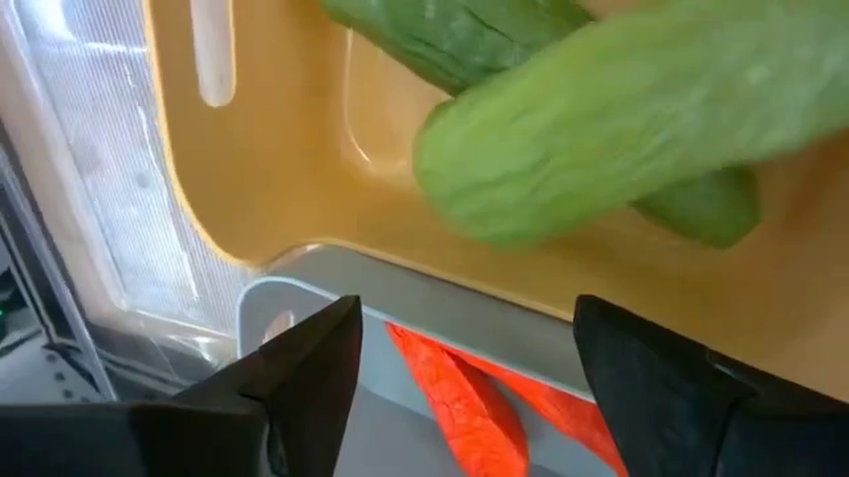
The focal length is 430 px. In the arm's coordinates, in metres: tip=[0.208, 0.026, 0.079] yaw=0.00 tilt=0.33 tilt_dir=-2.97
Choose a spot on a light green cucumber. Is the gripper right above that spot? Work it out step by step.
Light green cucumber: pixel (624, 119)
Spot straight below the gripper: (518, 210)
Error right in the picture ≈ 0.030 m
Error up in the picture ≈ 0.047 m
Picture right, in the arm's axes = (cos(yaw), sin(yaw)) = (cos(0.00), sin(0.00)) = (1.000, 0.000)
Picture up, in the arm's axes = (-sin(yaw), cos(yaw)) = (0.000, 1.000)
Move = error right · picture right + error up · picture up = 0.030 · (1.000, 0.000) + 0.047 · (0.000, 1.000) = (0.030, 0.047) m
New position = tip + move = (0.208, 0.026) + (0.030, 0.047) = (0.238, 0.073) m
Length of the move = √(0.030² + 0.047²) = 0.056 m
Lined up (within 0.02 m)? 0.056 ≥ 0.02, so no
